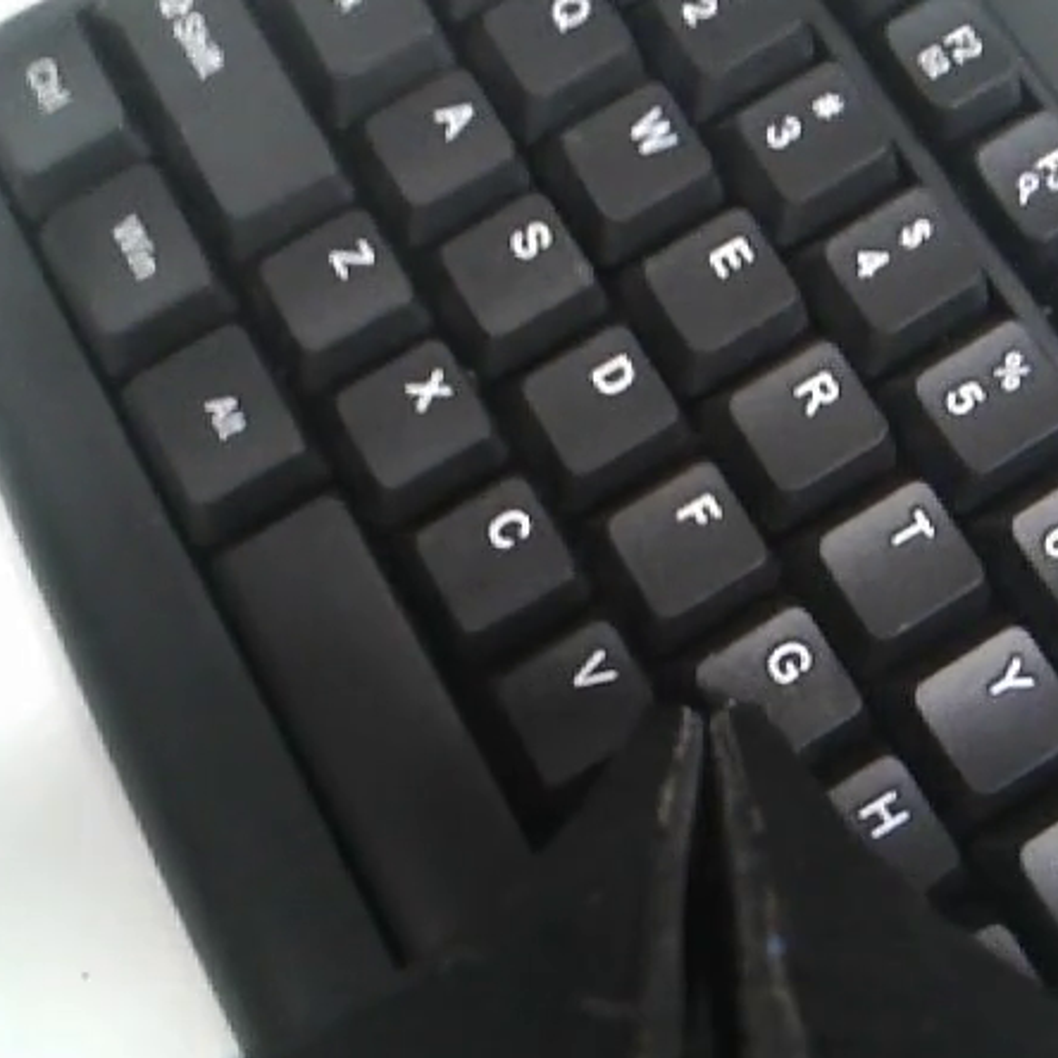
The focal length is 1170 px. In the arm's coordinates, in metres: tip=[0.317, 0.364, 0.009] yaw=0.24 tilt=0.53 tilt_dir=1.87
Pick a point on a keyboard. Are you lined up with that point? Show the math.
Keyboard: at (503, 375)
Spot straight below the gripper: (704, 849)
Gap right in the picture ≈ -0.024 m
Gap up in the picture ≈ 0.053 m
Picture right, in the arm's axes = (cos(yaw), sin(yaw)) = (cos(0.24), sin(0.24)) = (0.971, 0.238)
Picture up, in the arm's axes = (-sin(yaw), cos(yaw)) = (-0.238, 0.971)
Move = gap right × picture right + gap up × picture up = -0.024 × (0.971, 0.238) + 0.053 × (-0.238, 0.971) = (-0.036, 0.046) m
New position = tip + move = (0.317, 0.364) + (-0.036, 0.046) = (0.281, 0.410) m
Length of the move = √((-0.036)² + 0.046²) = 0.058 m
Lined up (within 0.02 m)? 0.058 ≥ 0.02, so no
